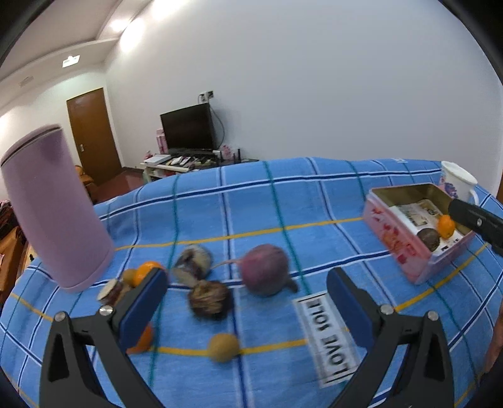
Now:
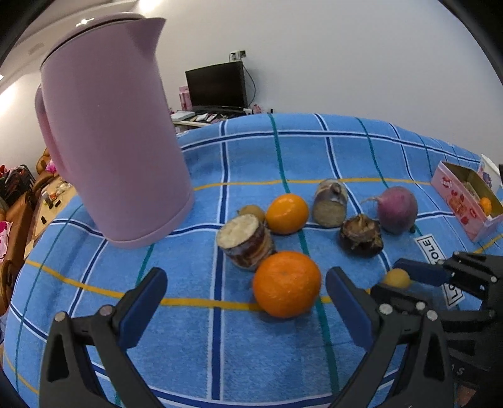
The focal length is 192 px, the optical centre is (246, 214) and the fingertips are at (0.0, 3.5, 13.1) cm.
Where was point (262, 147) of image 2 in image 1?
[163, 211]
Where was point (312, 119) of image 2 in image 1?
[212, 176]
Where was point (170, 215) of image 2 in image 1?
[90, 272]
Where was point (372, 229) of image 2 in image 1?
[211, 296]
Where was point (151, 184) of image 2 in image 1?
[73, 251]
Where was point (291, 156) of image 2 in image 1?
[186, 217]
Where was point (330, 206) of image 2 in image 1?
[181, 271]
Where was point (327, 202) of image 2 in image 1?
[177, 268]
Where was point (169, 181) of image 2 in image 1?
[86, 248]
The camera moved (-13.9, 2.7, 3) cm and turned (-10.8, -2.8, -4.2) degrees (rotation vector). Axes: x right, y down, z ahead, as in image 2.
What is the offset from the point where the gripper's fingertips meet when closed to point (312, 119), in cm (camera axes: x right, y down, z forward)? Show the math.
Same point in image 1: (212, 176)
Lens distortion: too large to triangulate
Depth ≈ 26.4 cm
Right of the camera ≈ 10.4 cm
Down from the camera ≈ -15.0 cm
Offset = (right, down, depth) - fingertips = (10.4, -15.0, 26.4) - (0.0, 3.5, 13.1) = (10.4, -18.5, 13.3) cm
Between the fingers? no
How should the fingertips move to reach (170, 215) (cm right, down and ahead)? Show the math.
Same point in image 1: (90, 272)
Lens distortion: too large to triangulate
Depth ≈ 19.0 cm
Right of the camera ≈ -7.9 cm
Down from the camera ≈ 0.1 cm
Offset = (right, down, depth) - fingertips = (-7.9, 0.1, 19.0) - (0.0, 3.5, 13.1) = (-7.9, -3.4, 5.9) cm
Between the fingers? no
